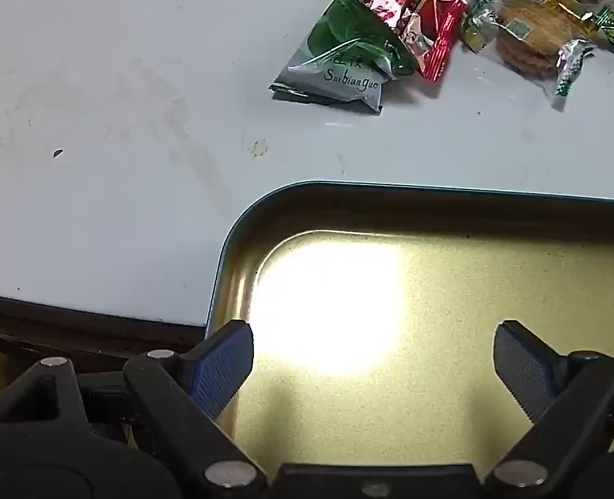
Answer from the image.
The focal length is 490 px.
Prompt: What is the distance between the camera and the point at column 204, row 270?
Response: About 0.240 m from the camera.

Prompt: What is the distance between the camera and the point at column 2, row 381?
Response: About 0.530 m from the camera.

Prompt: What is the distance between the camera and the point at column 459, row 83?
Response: About 0.270 m from the camera.

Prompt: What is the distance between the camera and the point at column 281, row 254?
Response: About 0.231 m from the camera.

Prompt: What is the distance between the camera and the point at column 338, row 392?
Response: About 0.206 m from the camera.

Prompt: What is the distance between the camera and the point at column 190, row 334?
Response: About 0.233 m from the camera.

